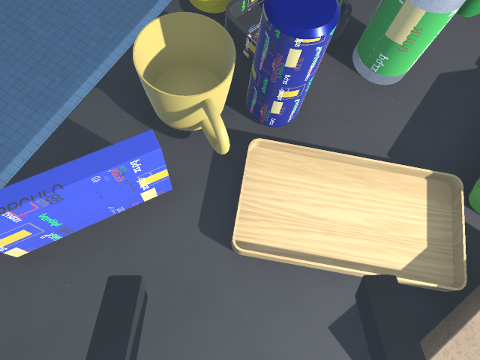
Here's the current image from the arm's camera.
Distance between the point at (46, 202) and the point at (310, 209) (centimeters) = 21.4
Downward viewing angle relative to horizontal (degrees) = 70
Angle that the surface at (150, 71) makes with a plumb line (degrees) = 6
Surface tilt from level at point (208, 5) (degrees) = 90
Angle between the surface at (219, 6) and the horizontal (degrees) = 90
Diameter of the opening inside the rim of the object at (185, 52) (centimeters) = 8.1
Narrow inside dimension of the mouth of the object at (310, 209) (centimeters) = 10.1
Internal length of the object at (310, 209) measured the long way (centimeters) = 19.6
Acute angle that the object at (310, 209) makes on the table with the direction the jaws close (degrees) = 10
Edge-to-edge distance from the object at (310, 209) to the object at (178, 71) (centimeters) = 2.1
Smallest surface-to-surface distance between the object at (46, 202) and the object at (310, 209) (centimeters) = 6.0
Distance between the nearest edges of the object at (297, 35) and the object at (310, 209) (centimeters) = 2.1
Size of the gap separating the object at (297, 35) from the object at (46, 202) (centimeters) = 10.0
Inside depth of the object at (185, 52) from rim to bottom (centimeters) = 6.4
